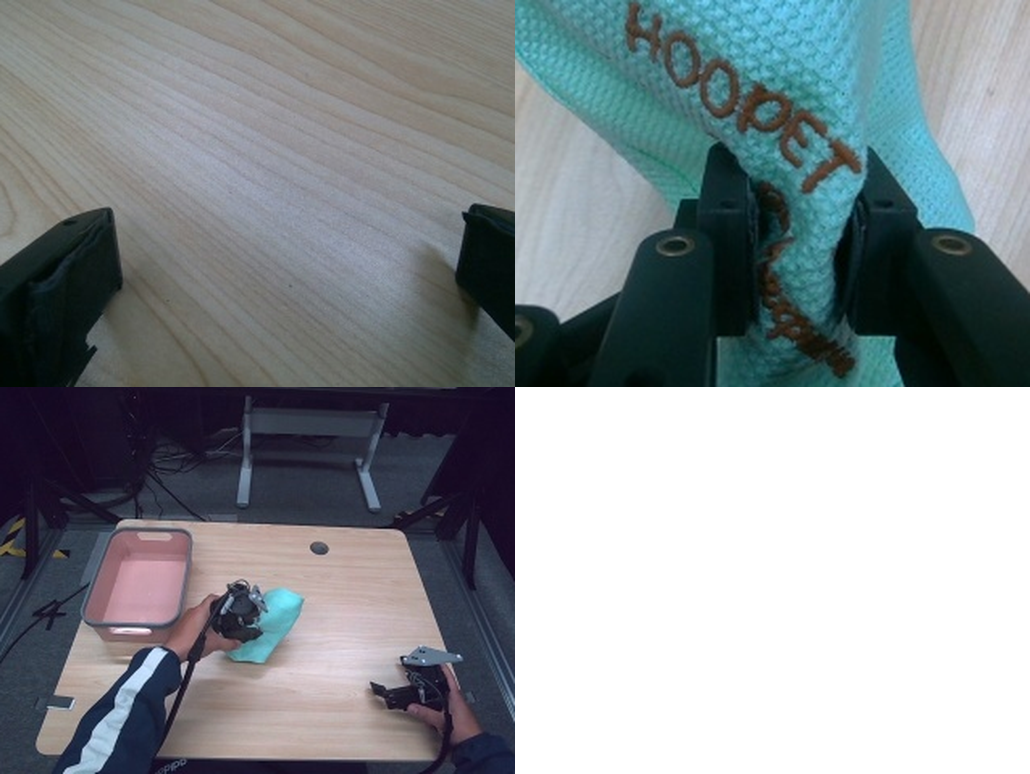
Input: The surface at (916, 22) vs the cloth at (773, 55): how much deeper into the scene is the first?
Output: 9.9cm.
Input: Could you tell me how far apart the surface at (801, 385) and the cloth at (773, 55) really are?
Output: 6.7cm.
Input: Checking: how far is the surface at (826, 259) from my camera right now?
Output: 8.8cm.
